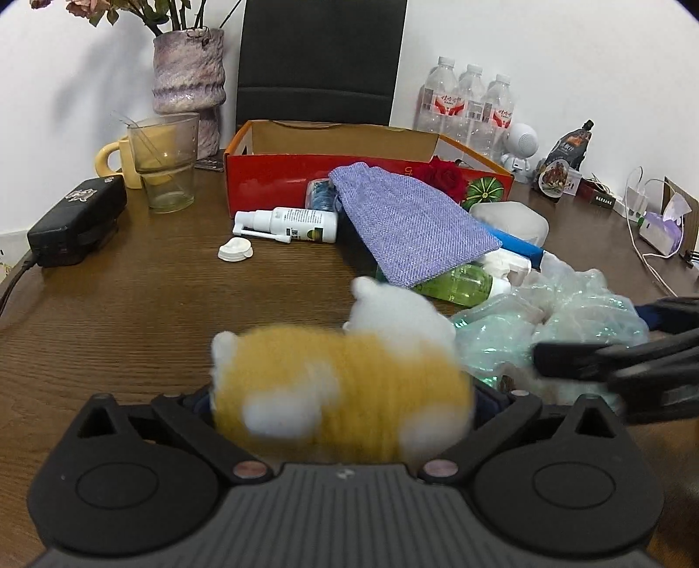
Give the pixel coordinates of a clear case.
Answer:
(511, 219)

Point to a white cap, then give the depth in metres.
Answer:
[235, 251], 0.254 metres

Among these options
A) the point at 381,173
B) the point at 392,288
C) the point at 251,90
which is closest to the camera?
the point at 392,288

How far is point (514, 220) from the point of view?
0.311 metres

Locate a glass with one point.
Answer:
[164, 162]

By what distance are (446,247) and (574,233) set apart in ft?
1.196

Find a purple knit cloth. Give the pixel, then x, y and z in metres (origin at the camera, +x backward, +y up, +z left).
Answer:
(406, 227), at (-0.233, 0.049, -0.043)

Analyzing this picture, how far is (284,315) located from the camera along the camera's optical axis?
8.50 inches

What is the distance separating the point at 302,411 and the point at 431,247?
169mm

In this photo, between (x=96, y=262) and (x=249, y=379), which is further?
(x=96, y=262)

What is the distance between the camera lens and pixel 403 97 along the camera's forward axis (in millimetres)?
556

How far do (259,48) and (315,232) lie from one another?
1.146 ft

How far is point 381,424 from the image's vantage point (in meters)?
0.085

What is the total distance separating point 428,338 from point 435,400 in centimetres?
2.2

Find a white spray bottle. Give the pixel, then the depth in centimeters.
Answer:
[288,225], 27.7 centimeters

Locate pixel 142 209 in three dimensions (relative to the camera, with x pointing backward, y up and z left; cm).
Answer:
(-33.0, 10.4, 24.9)

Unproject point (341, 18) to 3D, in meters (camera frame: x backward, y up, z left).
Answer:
(-0.365, 0.419, 0.010)

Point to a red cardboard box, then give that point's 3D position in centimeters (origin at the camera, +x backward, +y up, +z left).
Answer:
[302,182], at (-30.0, 10.8, 4.4)

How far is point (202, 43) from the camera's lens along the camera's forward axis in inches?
13.85

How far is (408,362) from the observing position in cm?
9.2

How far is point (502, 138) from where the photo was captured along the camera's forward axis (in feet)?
1.934

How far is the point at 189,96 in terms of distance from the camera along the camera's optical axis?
39.7 cm

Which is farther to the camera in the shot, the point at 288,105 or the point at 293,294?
the point at 288,105
